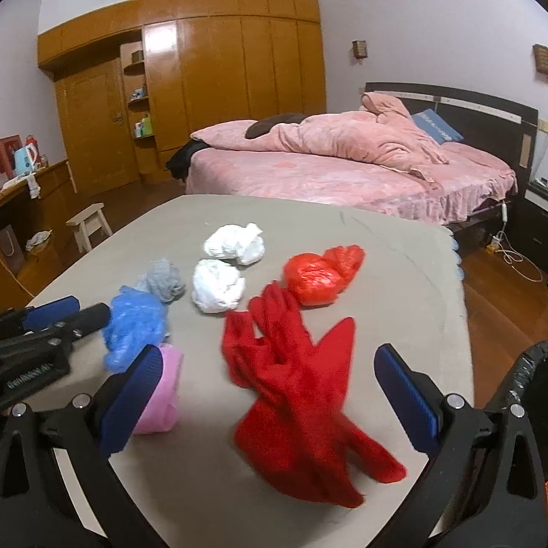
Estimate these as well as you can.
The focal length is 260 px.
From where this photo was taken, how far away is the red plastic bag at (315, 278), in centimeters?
23.2
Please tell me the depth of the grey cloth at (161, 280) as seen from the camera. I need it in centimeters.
24.3
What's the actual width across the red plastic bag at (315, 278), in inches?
1.7
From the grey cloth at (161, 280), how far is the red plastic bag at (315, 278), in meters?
0.150
